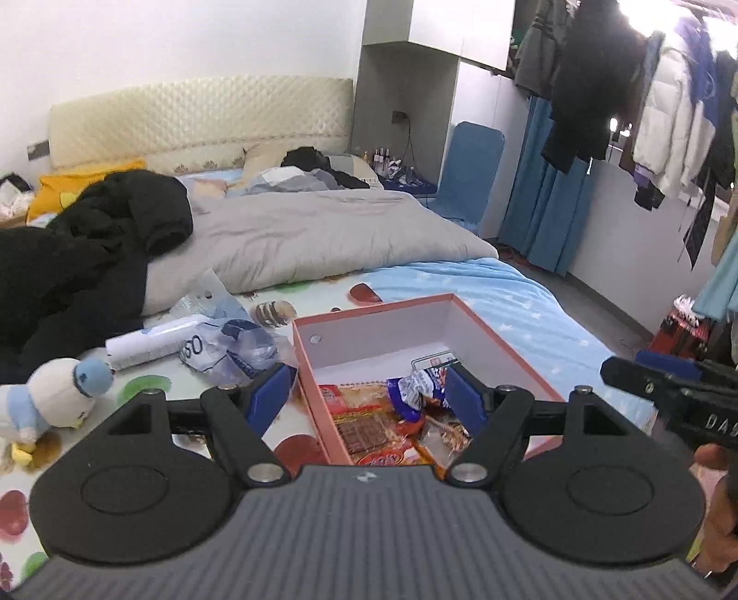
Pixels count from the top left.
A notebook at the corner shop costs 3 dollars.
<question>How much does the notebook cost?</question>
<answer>The notebook costs 3 dollars.</answer>
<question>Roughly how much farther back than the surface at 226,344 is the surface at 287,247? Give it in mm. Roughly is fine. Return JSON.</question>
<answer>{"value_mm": 327}</answer>
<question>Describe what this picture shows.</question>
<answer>A black gripper faces an open box of packaged items on a bed in a bedroom, with a plush toy and bedding nearby and clothes hanging on the right.</answer>
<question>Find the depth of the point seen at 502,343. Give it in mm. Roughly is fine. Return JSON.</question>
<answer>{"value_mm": 513}</answer>
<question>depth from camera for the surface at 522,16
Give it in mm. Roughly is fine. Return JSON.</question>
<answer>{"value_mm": 1463}</answer>
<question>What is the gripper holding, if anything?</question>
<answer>Nothing</answer>
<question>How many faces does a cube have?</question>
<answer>Six faces</answer>
